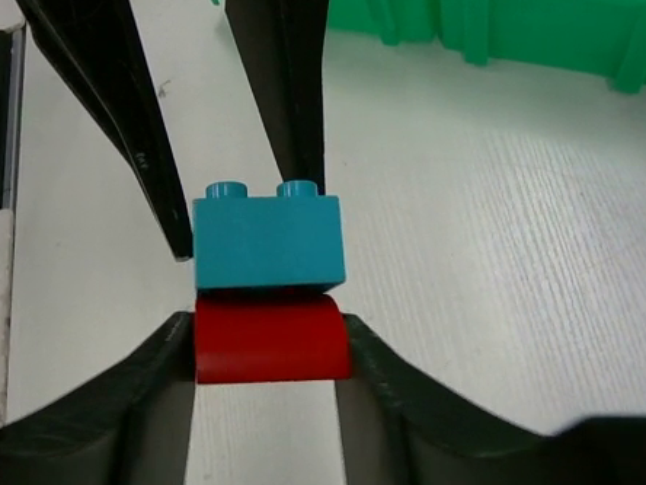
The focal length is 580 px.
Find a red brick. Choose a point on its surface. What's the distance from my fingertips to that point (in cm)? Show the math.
Where the fingertips would meet: pixel (265, 325), depth ≈ 14.9 cm
Red brick: pixel (271, 342), depth ≈ 11.6 cm
Ahead = object depth − fingertip depth = 11.6 − 14.9 = -3.3 cm
Right of the fingertips ≈ 0.1 cm
Down from the fingertips ≈ -0.1 cm
Straight-line distance = √(ahead² + right² + down²) = √((-3.3)² + 0.1² + (-0.1)²) = 3.3 cm
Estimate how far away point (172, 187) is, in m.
0.130
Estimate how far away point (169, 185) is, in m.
0.130
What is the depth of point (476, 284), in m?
0.325
